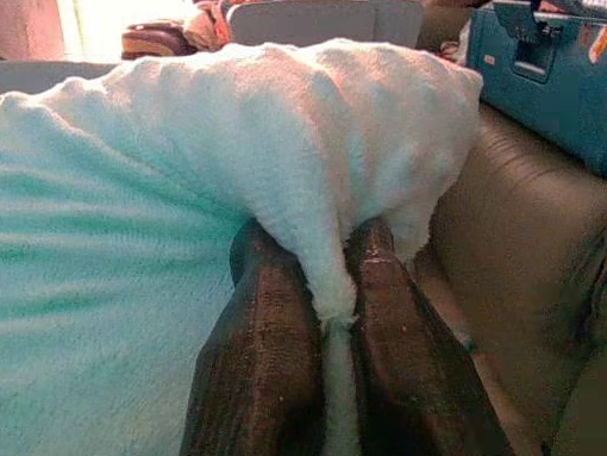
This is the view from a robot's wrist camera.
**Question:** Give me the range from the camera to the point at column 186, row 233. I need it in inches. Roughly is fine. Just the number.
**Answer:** 4

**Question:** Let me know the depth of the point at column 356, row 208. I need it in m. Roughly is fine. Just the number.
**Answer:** 0.09

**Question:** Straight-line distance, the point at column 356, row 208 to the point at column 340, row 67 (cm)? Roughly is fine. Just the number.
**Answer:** 4

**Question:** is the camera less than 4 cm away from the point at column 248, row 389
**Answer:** No

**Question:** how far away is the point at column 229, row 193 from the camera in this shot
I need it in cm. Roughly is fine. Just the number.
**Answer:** 10

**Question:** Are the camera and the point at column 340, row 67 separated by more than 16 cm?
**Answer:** No

